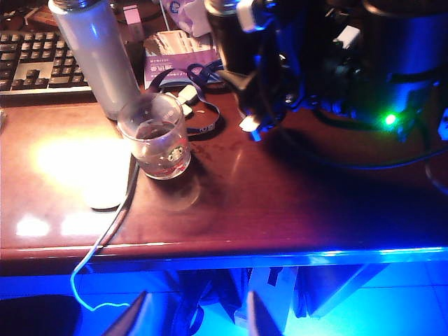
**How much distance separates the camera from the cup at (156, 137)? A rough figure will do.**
I'd estimate 396 mm.

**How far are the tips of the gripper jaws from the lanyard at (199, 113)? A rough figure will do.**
I estimate 436 mm.

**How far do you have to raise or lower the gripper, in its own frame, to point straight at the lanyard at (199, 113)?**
Move 89 mm down.

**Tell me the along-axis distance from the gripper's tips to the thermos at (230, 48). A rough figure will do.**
260 mm along the approach axis.

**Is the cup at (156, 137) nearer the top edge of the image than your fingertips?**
Yes.

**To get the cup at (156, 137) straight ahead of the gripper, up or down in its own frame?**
It's down.

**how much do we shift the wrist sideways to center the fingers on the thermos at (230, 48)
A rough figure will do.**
I'd say 7 mm right.

